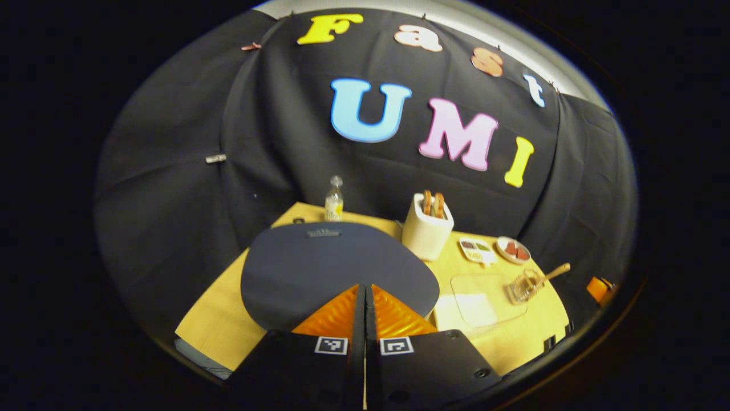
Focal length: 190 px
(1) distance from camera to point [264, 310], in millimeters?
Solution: Roughly 124 millimeters
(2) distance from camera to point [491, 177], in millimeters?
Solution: Roughly 718 millimeters
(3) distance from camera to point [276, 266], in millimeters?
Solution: Roughly 179 millimeters
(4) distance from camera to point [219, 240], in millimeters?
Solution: Roughly 684 millimeters
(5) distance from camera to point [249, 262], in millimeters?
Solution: Roughly 176 millimeters
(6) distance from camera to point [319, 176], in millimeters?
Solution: Roughly 739 millimeters
